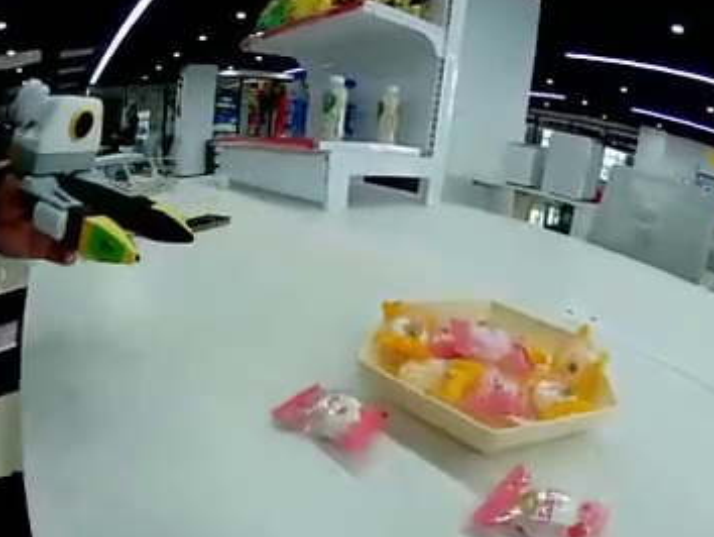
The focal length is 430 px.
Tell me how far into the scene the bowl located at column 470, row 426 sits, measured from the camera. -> The depth is 23.5 centimeters.
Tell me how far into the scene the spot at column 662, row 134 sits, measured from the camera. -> The depth is 494.2 centimeters.
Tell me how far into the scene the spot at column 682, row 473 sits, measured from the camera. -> The depth is 21.9 centimeters.
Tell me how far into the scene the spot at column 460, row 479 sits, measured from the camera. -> The depth is 22.6 centimeters.
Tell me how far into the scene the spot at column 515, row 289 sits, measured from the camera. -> The depth is 57.9 centimeters.
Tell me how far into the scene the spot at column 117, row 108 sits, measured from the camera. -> The depth is 568.0 centimeters.
